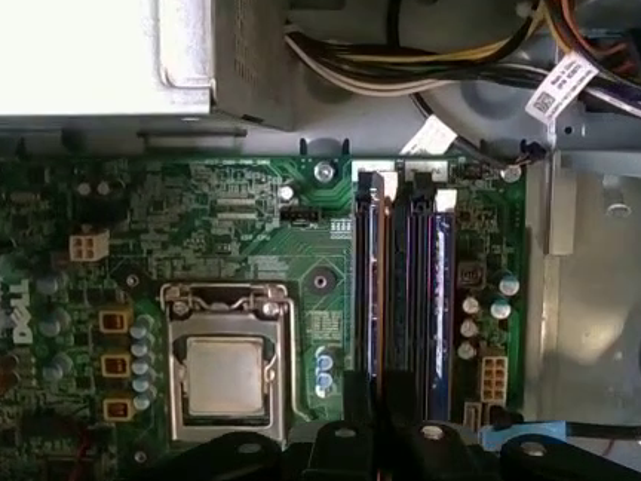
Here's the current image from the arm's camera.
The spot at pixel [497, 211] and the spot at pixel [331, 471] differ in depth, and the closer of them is the spot at pixel [331, 471].
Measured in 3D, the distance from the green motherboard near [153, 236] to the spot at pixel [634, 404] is 22 cm.
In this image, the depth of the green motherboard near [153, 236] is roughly 23 cm.
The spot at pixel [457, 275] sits 22 cm from the camera.
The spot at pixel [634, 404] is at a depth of 26 cm.
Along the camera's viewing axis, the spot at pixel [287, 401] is 24 cm out.
